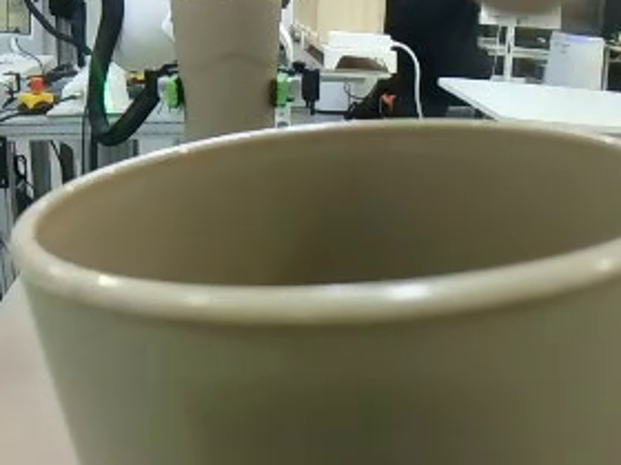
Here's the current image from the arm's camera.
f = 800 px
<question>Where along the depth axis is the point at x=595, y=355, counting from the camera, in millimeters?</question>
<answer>The camera is separated from the point at x=595, y=355 by 64mm.</answer>
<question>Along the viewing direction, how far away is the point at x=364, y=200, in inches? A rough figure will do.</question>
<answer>The distance between the lens and the point at x=364, y=200 is 5in.</answer>
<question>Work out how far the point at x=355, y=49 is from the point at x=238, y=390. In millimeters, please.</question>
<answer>As the crow flies, the point at x=355, y=49 to the point at x=238, y=390 is 2258mm.</answer>
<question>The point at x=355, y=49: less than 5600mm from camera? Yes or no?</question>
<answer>Yes.</answer>
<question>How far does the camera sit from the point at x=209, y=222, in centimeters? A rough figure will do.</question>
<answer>In camera coordinates, the point at x=209, y=222 has a depth of 12cm.</answer>
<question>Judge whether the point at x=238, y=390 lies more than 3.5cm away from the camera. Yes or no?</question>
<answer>Yes.</answer>
